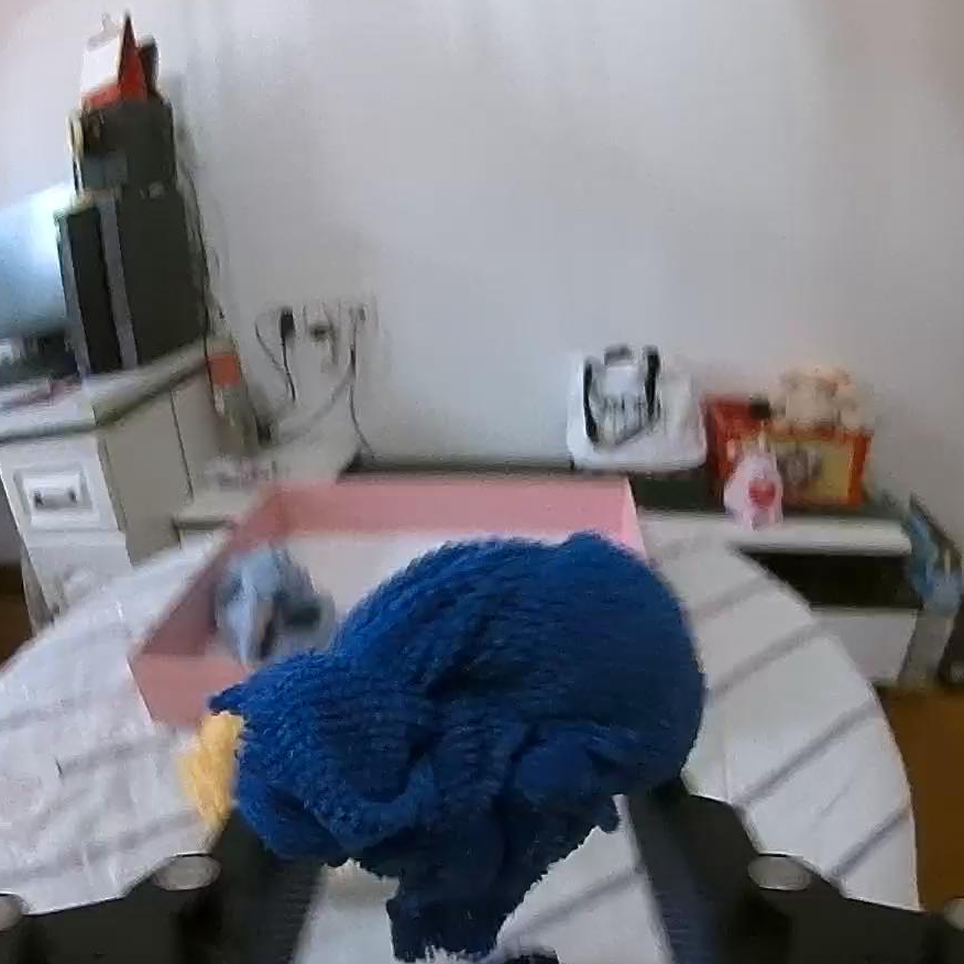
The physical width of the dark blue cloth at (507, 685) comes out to 6 cm.
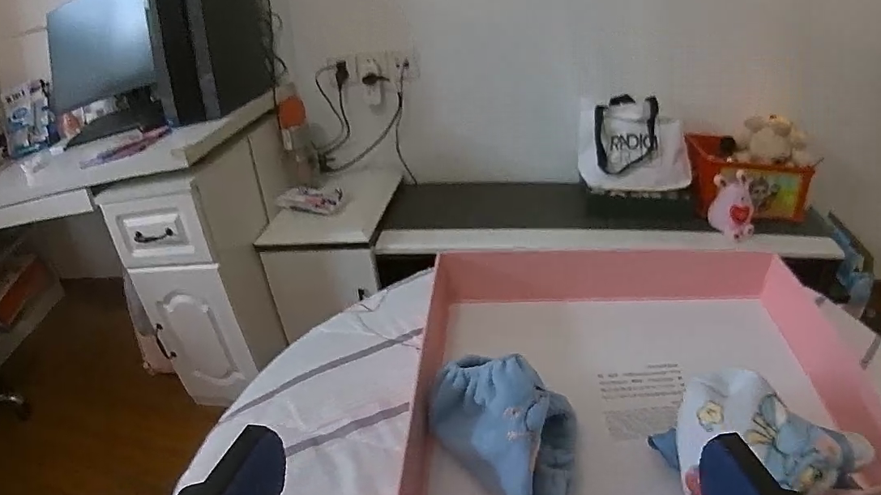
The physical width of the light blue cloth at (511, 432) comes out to 7 cm.
